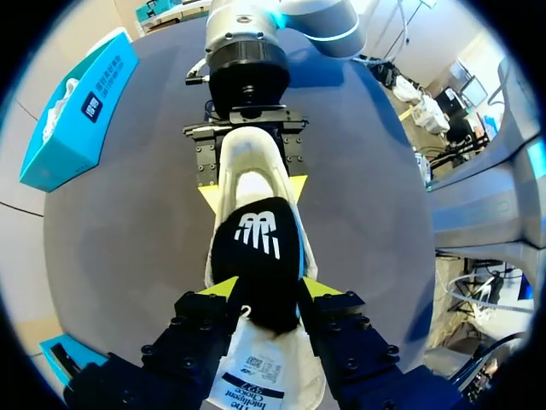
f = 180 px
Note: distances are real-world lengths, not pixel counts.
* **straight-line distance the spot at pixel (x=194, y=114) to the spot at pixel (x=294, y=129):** 19.0 cm.
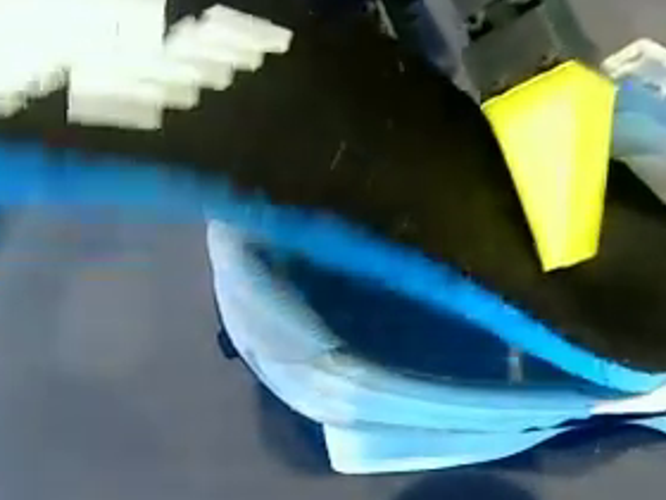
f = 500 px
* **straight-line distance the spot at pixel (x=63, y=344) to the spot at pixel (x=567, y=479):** 26.0 cm.
